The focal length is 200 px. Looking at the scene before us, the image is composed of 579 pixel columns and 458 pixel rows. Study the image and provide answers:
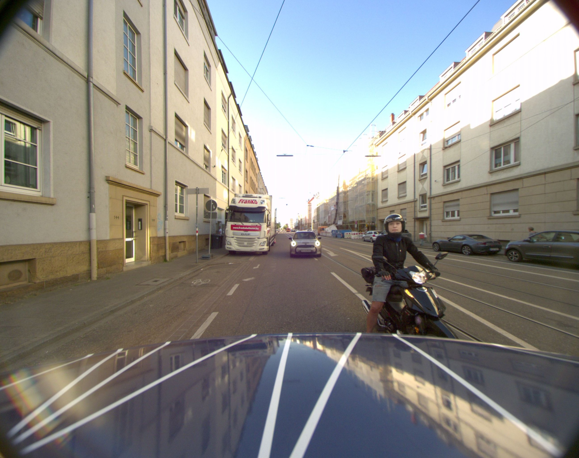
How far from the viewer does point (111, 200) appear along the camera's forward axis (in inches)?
248

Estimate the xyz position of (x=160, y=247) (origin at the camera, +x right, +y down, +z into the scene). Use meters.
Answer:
(-5.61, 0.71, 8.79)

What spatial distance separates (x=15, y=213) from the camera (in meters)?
4.03

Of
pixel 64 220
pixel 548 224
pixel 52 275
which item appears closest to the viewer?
pixel 52 275

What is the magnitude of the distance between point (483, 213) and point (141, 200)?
20997 mm

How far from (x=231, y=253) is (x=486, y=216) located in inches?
711

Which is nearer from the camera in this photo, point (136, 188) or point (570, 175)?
point (136, 188)

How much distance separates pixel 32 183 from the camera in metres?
4.48

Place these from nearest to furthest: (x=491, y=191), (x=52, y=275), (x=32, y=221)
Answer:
(x=32, y=221) < (x=52, y=275) < (x=491, y=191)

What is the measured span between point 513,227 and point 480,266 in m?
7.28

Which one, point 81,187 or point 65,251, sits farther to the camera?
point 81,187

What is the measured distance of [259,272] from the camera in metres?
8.03

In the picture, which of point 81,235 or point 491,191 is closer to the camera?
point 81,235

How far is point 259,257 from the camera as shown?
40.4 ft

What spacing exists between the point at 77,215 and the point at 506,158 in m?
22.0

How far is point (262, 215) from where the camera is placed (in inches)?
463

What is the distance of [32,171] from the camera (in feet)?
14.7

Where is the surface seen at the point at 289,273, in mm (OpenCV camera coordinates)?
(-42, 1595, 7706)

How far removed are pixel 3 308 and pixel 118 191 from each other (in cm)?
385

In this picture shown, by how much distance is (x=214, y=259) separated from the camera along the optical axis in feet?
34.8

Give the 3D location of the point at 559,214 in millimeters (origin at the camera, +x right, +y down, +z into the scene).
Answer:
(14290, -884, 10824)

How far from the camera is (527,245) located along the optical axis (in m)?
9.12

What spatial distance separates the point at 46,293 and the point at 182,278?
112 inches
